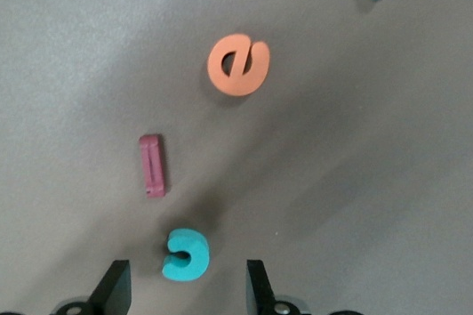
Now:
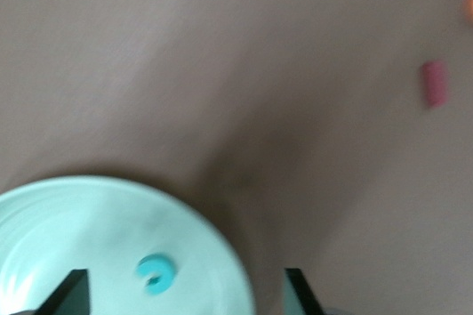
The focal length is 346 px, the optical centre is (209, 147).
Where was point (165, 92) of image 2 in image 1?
out of view
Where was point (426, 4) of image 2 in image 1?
[141, 60]
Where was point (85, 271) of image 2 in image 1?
on the gripper
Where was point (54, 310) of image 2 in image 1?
on the gripper
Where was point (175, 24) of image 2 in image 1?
out of view
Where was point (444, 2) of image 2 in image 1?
[168, 60]
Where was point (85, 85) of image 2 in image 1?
out of view
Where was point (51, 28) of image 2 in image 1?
out of view
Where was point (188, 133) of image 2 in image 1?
out of view
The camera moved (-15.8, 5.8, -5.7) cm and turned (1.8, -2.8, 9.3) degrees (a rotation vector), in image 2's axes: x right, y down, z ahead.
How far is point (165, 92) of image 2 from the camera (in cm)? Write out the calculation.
Same point in image 1: out of view, so can't triangulate
Estimated depth ≈ 20.6 cm
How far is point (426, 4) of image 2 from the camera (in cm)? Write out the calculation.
Same point in image 1: (141, 60)
Lens distortion: small
With the camera's turn undone = (141, 60) rotated by (-1.8, 2.8, -9.3) degrees = (147, 83)
Parallax in x = 147 - 426 = -279 px
Pixels from centre = 147 - 209 = -62 px
Depth = (focal length × move right - pixels from centre × move ahead) / parallax = (346 × (-15.8) - (-62) × (-5.7)) / (-279) = (-5466.8 - 353.4) / (-279) = -5820.2 / (-279) = 20.9 cm
